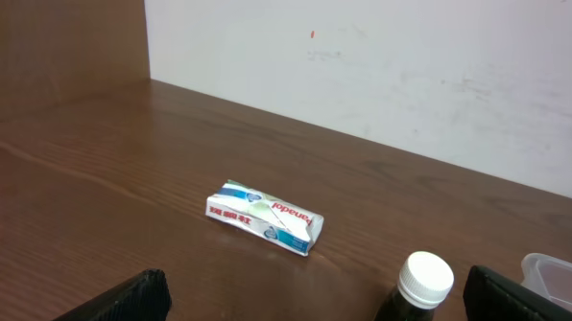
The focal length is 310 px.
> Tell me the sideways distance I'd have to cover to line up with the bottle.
Right 2.3 inches
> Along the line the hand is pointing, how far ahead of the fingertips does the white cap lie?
About 2.6 inches
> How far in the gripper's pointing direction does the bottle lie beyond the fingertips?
About 2.4 inches
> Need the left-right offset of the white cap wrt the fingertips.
Right 2.7 inches
